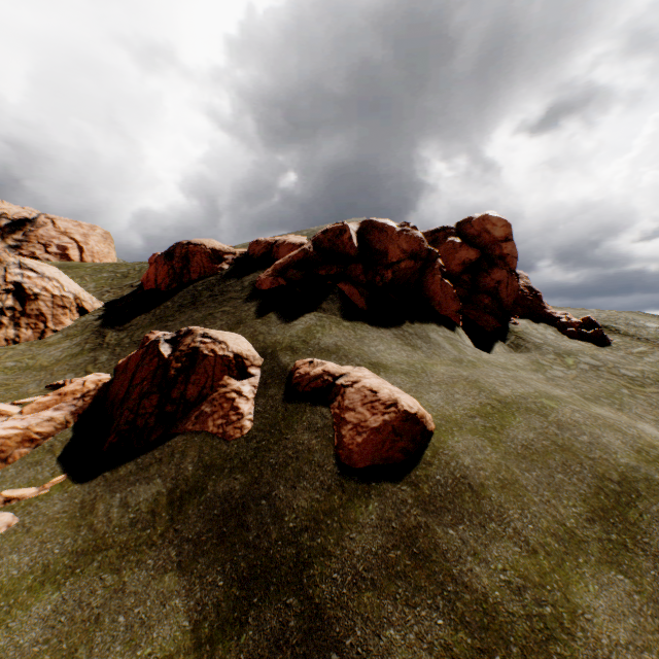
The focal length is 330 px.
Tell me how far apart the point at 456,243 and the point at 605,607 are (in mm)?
22336

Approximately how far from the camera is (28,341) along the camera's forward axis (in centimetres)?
1867

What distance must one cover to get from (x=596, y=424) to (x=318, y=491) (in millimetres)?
9724

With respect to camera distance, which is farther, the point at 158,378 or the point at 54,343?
the point at 54,343

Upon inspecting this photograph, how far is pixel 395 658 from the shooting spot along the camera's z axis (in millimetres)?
5336

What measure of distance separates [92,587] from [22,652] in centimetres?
120

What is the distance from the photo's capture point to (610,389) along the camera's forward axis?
1623 cm

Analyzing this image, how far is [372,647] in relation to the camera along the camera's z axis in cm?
545

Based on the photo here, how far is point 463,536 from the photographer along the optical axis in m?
6.88

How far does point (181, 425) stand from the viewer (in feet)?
34.8

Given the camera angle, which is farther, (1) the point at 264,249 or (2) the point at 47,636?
(1) the point at 264,249

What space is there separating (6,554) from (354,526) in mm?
8052

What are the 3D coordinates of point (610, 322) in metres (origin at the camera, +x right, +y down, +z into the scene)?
(36.43, -0.87, 42.78)

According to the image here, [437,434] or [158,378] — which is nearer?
[437,434]

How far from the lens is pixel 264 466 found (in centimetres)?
870

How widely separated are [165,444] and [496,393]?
36.6 feet

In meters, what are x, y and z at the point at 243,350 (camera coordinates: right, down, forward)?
(-3.23, 0.79, 12.36)

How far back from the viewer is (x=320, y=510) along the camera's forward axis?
746 cm

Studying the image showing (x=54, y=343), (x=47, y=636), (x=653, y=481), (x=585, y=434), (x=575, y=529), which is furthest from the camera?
(x=54, y=343)

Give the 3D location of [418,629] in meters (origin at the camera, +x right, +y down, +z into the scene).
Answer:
(1.53, 5.15, 5.65)

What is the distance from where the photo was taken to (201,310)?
1809cm

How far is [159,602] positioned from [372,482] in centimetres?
496

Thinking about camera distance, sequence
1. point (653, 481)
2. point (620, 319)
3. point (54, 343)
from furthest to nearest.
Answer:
point (620, 319)
point (54, 343)
point (653, 481)
